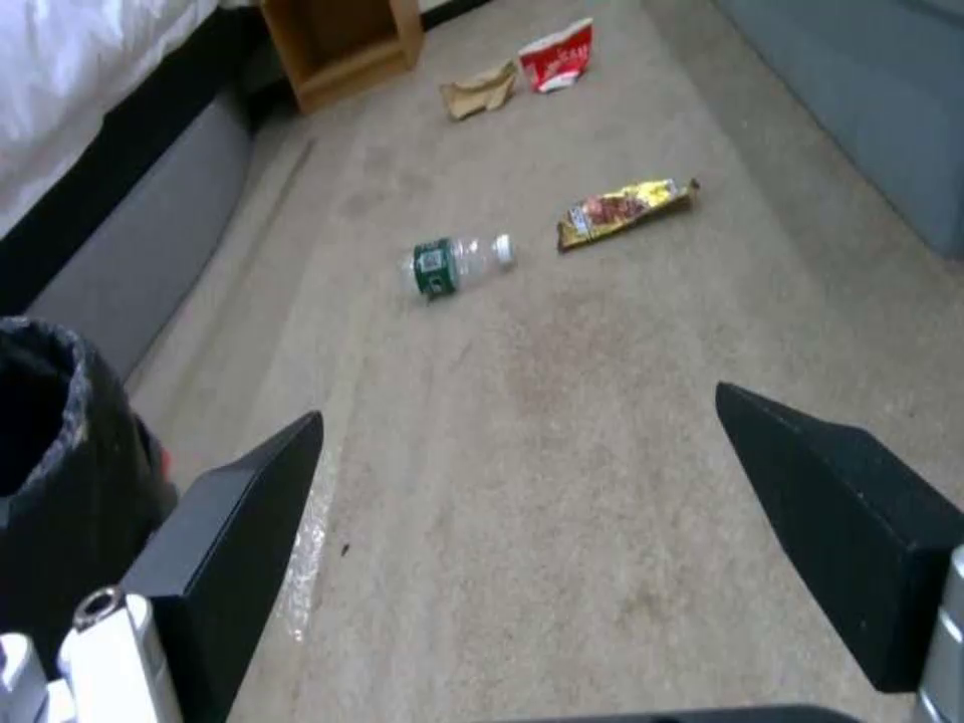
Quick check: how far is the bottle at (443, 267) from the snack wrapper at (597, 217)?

I'd say 238 mm.

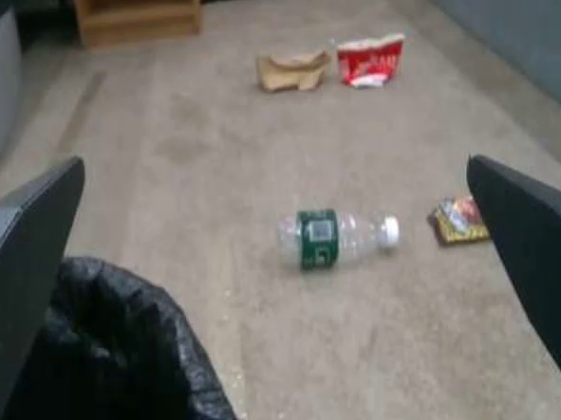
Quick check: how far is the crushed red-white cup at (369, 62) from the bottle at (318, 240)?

I'd say 589 mm.

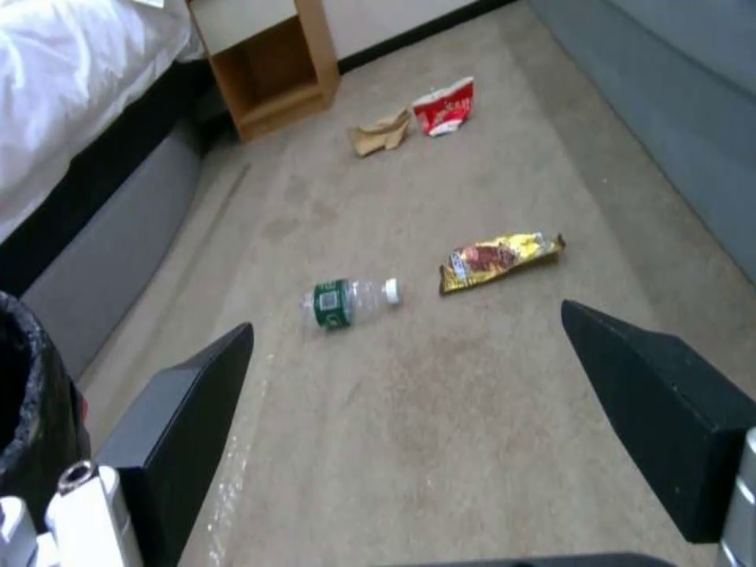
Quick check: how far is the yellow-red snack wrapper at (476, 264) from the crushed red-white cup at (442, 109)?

I'd say 494 mm.

